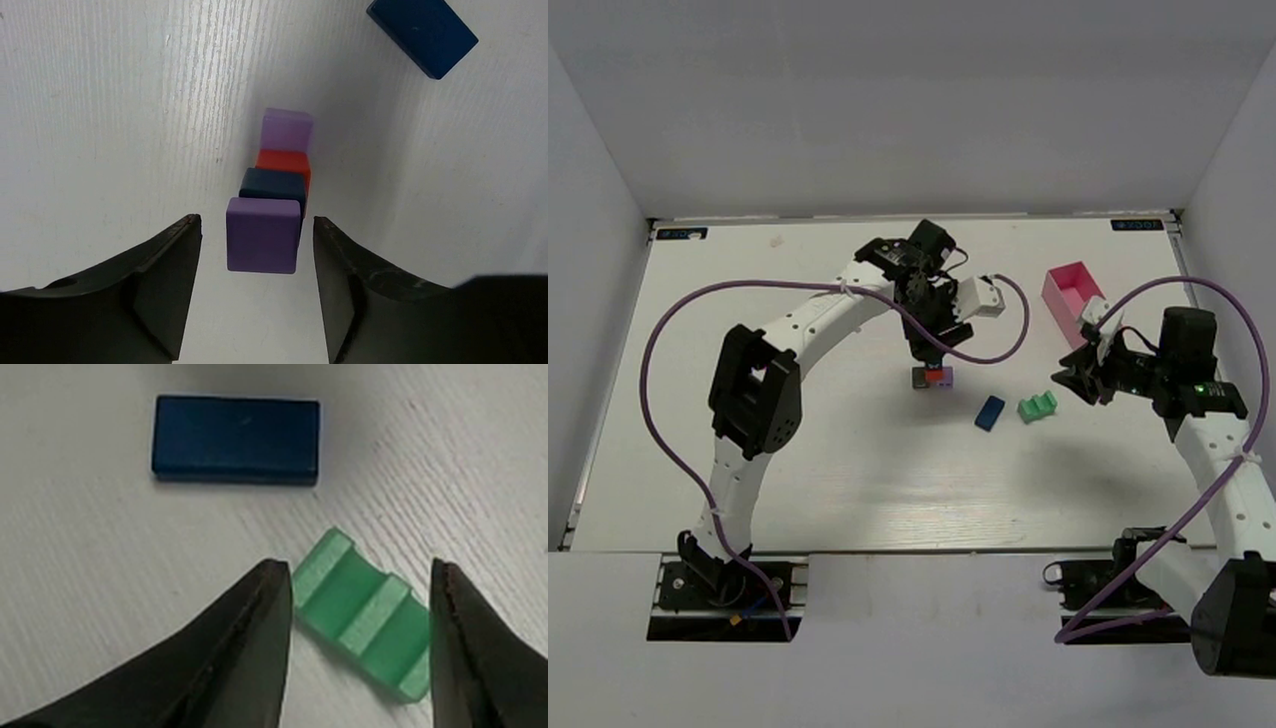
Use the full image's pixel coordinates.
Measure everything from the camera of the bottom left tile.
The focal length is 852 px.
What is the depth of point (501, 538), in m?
0.325
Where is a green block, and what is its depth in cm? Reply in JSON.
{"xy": [367, 614], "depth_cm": 28.4}
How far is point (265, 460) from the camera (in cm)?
30.8
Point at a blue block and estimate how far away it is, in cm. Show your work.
Position in the image: (237, 438)
Opposite edges: (153, 438), (317, 444)
Span in pixels = √((317 - 153)² + (444 - 438)²) = 164 px
Actual span ≈ 5.9 cm
Distance = focal length × actual span / span in pixels = 852 × 5.9 / 164 = 30.7 cm
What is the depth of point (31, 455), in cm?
31.3
